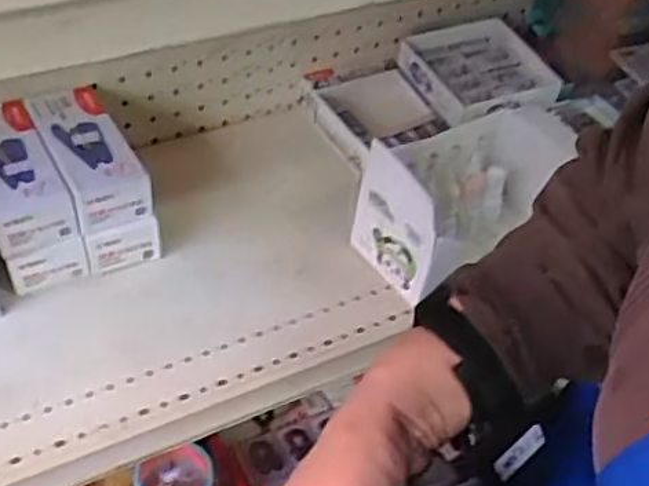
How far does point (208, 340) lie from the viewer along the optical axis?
629 millimetres

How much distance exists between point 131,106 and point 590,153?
1.476 ft

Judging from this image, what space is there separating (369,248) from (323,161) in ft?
0.447

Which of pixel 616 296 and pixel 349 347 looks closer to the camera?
pixel 616 296

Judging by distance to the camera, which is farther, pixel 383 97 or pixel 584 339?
pixel 383 97

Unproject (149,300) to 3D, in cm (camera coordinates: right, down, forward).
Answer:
(-14.5, 4.8, 63.1)

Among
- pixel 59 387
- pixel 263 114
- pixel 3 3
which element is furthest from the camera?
pixel 263 114

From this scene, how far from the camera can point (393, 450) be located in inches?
14.09

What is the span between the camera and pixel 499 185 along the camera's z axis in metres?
0.656

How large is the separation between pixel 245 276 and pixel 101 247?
0.397ft

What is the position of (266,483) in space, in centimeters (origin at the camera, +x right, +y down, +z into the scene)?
(-7.1, 29.5, 92.6)

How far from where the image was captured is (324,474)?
0.355 metres

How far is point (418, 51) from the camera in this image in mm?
765

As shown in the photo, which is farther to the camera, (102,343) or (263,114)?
(263,114)

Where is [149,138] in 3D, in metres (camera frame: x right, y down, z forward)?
(-0.173, -0.102, 0.761)

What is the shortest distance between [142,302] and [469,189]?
0.934 ft

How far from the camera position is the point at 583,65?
32.64 inches

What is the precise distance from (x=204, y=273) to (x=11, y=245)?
0.154m

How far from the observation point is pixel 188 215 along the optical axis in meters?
0.702

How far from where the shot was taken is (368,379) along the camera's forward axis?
1.235 feet

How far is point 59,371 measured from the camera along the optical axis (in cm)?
57.0

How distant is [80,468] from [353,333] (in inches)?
8.84

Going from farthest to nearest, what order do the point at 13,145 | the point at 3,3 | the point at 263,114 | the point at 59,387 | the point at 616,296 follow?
the point at 263,114, the point at 13,145, the point at 59,387, the point at 616,296, the point at 3,3
